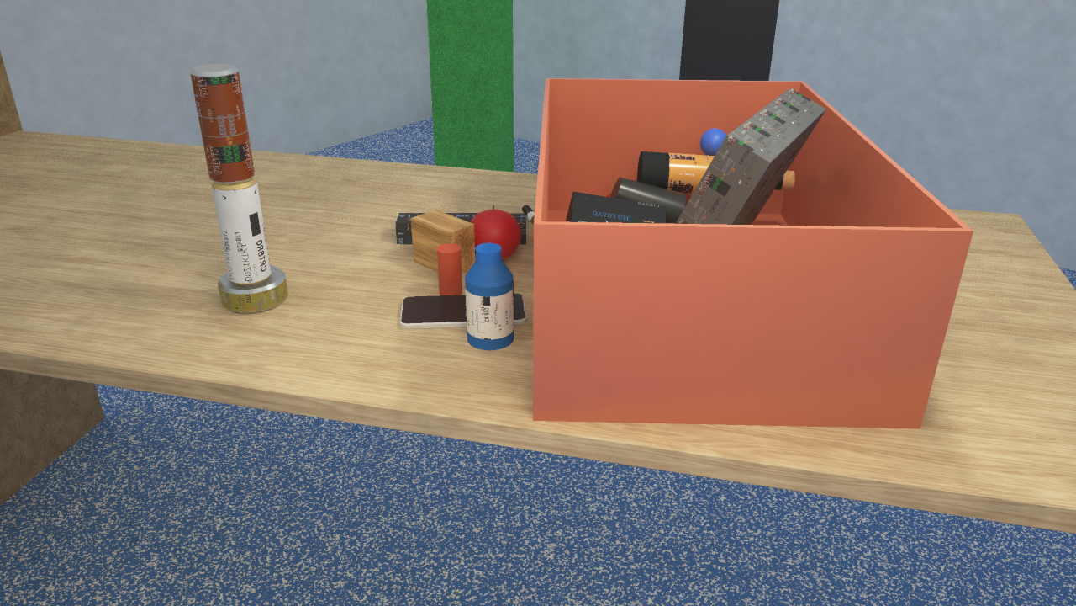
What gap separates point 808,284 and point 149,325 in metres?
0.786

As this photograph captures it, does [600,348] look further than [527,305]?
No

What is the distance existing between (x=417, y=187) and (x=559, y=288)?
0.766 meters

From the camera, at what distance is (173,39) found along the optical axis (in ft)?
11.360

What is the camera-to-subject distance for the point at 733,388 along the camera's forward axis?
2.759ft

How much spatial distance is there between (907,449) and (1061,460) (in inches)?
5.72

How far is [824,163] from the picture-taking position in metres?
1.162

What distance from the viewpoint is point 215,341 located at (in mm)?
1006

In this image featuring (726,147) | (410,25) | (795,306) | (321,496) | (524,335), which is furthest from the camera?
(410,25)

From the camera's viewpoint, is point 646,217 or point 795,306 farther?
point 646,217

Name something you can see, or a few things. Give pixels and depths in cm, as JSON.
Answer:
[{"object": "block", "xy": [440, 234], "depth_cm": 114.6}, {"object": "box", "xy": [752, 162], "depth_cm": 89.5}]

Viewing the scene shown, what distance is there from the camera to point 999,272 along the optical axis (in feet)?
3.919

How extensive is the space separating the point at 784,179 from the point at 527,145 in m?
3.167

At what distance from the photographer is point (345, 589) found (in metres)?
1.654

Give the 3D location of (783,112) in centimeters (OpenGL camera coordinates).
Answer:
(30.2, 23.4, -102.2)

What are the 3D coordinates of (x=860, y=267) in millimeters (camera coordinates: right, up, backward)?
(301, 33, -775)

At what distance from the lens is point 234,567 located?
1704 millimetres

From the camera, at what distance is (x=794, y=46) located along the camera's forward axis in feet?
10.956
